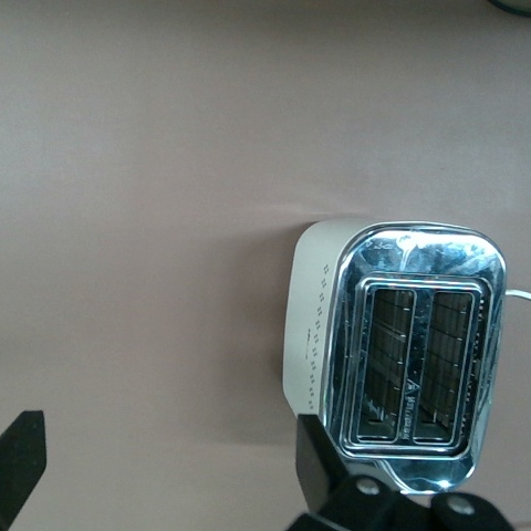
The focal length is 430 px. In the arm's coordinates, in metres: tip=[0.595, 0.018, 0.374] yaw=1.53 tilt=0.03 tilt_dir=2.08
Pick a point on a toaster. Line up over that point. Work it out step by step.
Toaster: pixel (395, 304)
Spot straight below the gripper: (184, 284)
Error right in the image: about 0.189 m
Error up in the image: about 0.002 m
Image right, in the arm's axes = (cos(yaw), sin(yaw)) = (cos(1.53), sin(1.53)) = (0.041, 0.999)
Image up, in the arm's axes = (-sin(yaw), cos(yaw)) = (-0.999, 0.041)
Move = error right * image right + error up * image up = 0.189 * (0.041, 0.999) + 0.002 * (-0.999, 0.041) = (0.006, 0.189) m
New position = tip + move = (0.595, 0.018) + (0.006, 0.189) = (0.601, 0.207) m
Length of the move = sqrt(0.006^2 + 0.189^2) = 0.189 m
Lined up before the move (within 0.02 m)? 0.189 >= 0.02, so no
